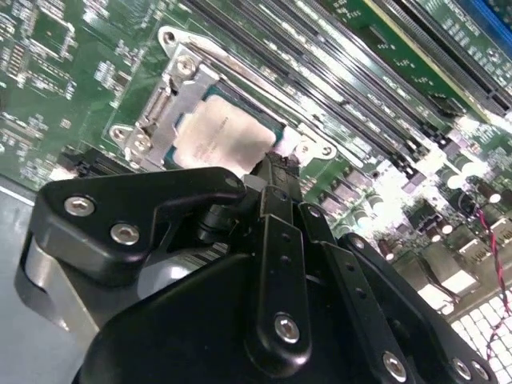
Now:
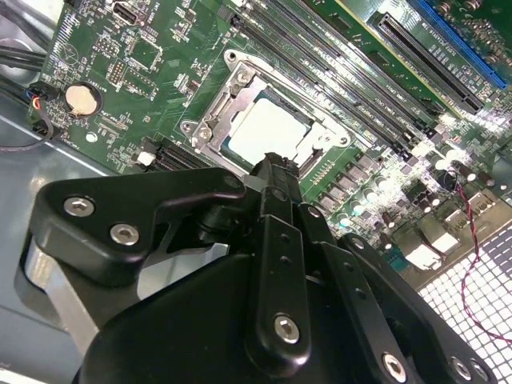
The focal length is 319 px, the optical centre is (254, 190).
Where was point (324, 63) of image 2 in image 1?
[297, 46]
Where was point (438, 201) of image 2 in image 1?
[449, 227]
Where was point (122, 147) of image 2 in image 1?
[39, 160]
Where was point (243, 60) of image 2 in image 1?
[185, 42]
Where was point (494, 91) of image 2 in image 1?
out of view
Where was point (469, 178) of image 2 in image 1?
[491, 200]
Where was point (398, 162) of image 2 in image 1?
[399, 179]
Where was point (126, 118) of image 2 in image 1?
[39, 123]
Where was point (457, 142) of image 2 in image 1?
[476, 152]
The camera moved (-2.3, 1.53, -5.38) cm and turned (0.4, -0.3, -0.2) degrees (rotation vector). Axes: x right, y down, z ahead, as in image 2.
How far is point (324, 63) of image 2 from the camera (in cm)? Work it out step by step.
Match in image 1: (297, 46)
Lens distortion: small
Without the rotation = (297, 46) rotated by (-0.4, 0.3, 0.2) degrees = (299, 49)
Disparity in x = 299 − 324 = -25 px
Pixels from centre = 299 − 254 = 45 px
Depth = (focal length × move right − pixels from centre × move ahead) / disparity = (319 × (-2.3) − 45 × (-5.38)) / (-25) = (-733.7 − (-242.1)) / (-25) = -491.6 / (-25) = 19.7 cm
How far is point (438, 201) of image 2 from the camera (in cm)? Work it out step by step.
Match in image 1: (449, 227)
Lens distortion: small
Without the rotation = (449, 227) rotated by (-0.4, 0.3, 0.2) degrees = (451, 230)
Disparity in y = 230 − 201 = 29 px
Pixels from centre = 230 − 190 = 40 px
Depth = (focal length × move down − pixels from centre × move ahead) / disparity = (319 × 1.53 − 40 × (-5.38)) / 29 = (488.07 − (-215.2)) / 29 = 703.27 / 29 = 24.3 cm
